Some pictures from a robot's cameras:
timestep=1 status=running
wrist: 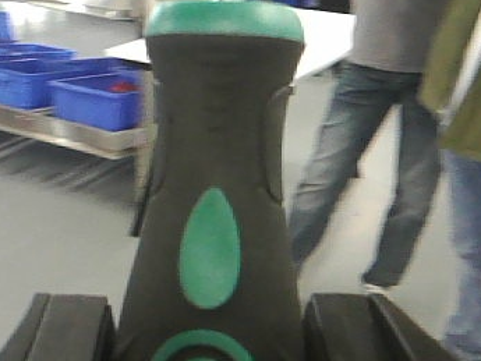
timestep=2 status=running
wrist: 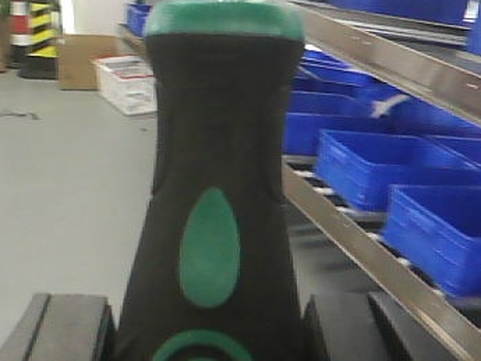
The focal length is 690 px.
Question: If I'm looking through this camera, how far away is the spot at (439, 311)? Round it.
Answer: 1.7 m.

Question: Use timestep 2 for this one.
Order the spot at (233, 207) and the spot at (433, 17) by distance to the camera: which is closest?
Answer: The spot at (233, 207).

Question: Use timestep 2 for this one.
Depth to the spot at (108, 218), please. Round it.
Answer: 2.7 m.

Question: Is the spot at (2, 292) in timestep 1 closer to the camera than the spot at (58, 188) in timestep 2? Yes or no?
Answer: Yes.

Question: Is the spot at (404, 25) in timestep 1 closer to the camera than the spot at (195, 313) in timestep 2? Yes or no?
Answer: No.

